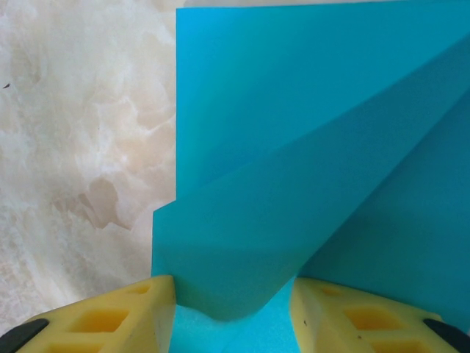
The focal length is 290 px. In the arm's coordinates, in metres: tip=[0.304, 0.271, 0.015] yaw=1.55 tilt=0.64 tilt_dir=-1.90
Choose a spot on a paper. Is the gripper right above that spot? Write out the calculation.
Paper: pixel (307, 103)
Going straight down, the gripper lands at: (237, 288)
Offset right in the image ≈ 0.018 m
Offset up in the image ≈ 0.058 m
Image right, in the arm's axes = (cos(yaw), sin(yaw)) = (cos(1.55), sin(1.55)) = (0.021, 1.000)
Image up, in the arm's axes = (-sin(yaw), cos(yaw)) = (-1.000, 0.021)
Move = offset right · image right + offset up · image up = 0.018 · (0.021, 1.000) + 0.058 · (-1.000, 0.021) = (-0.058, 0.019) m
New position = tip + move = (0.304, 0.271) + (-0.058, 0.019) = (0.246, 0.290) m
Length of the move = √((-0.058)² + 0.019²) = 0.061 m
Lined up (within 0.02 m)? 0.061 ≥ 0.02, so no
